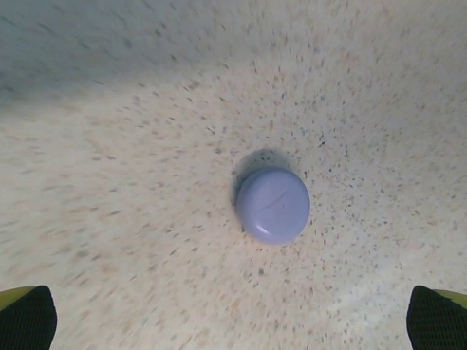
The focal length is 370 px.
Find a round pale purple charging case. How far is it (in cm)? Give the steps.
Position in the image: (273, 198)
Edges: (273, 168), (273, 244)
Apparent size = 244 - 168 = 76 px
Actual size ≈ 4.7 cm
Distance = focal length × actual size / apparent size = 370 × 4.7 / 76 = 22.9 cm
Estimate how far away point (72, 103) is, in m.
0.206
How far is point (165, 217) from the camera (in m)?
0.221
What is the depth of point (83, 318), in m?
0.200
